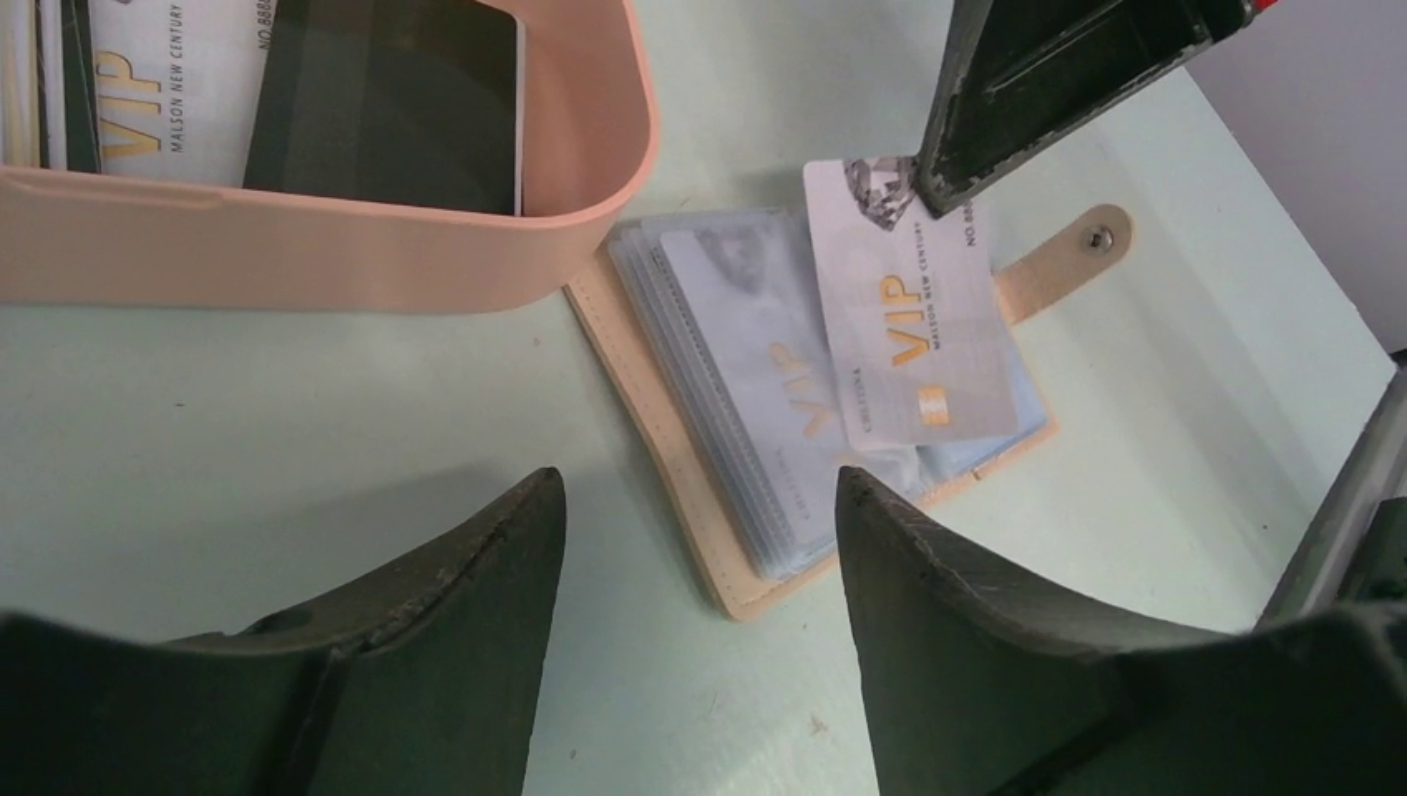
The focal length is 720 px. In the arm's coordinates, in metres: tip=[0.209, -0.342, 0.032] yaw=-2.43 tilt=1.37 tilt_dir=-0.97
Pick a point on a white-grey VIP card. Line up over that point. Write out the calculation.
White-grey VIP card: pixel (916, 327)
Going straight down, the gripper lands at: (648, 518)
Offset right in the image ≈ 0.073 m
Offset up in the image ≈ 0.062 m
Image right, in the arm's axes = (cos(yaw), sin(yaw)) = (cos(-2.43), sin(-2.43)) = (-0.757, -0.653)
Image up, in the arm's axes = (-sin(yaw), cos(yaw)) = (0.653, -0.757)
Move = offset right × image right + offset up × image up = 0.073 × (-0.757, -0.653) + 0.062 × (0.653, -0.757) = (-0.015, -0.095) m
New position = tip + move = (0.209, -0.342) + (-0.015, -0.095) = (0.194, -0.437) m
Length of the move = √((-0.015)² + (-0.095)²) = 0.096 m
Lined up before moving (within 0.02 m)? 0.096 ≥ 0.02, so no
